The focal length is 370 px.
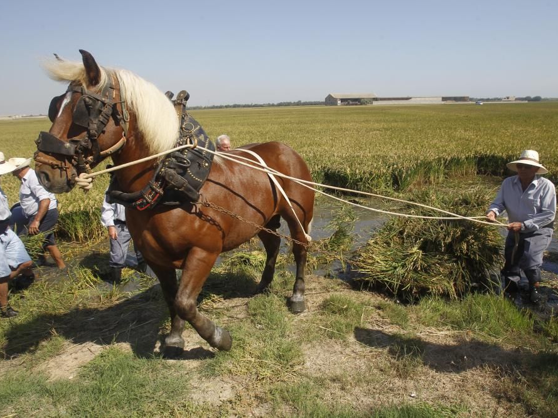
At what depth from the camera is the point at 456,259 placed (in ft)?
14.8

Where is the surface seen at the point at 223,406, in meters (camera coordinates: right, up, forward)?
(-0.42, -1.50, 2.84)

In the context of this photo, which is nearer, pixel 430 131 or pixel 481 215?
pixel 481 215

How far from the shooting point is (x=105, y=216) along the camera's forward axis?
17.9ft

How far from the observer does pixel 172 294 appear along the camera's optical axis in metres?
3.56

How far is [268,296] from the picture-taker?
4582 mm

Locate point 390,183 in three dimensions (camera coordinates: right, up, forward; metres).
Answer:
(3.04, 0.70, 9.99)

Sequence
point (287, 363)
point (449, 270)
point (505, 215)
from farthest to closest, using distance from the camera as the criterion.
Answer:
1. point (505, 215)
2. point (449, 270)
3. point (287, 363)

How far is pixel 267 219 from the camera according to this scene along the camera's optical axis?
3.96 metres

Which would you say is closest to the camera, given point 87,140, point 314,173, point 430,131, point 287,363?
point 87,140

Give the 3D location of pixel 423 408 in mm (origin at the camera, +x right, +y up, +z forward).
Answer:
(1029, -1425, 2606)

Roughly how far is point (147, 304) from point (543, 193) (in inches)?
194

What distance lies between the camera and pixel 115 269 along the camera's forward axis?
5.57 metres

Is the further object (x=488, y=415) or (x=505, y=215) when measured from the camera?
(x=505, y=215)

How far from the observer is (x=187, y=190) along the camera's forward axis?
2.82m

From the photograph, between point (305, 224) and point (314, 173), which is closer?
point (305, 224)

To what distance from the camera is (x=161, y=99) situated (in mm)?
2772

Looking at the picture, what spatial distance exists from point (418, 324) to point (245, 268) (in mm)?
2663

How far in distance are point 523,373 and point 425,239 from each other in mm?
1948

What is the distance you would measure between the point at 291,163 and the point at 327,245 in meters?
2.23

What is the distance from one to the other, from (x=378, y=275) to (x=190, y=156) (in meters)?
2.84

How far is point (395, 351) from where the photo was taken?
3.39m

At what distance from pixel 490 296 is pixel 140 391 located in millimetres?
3678
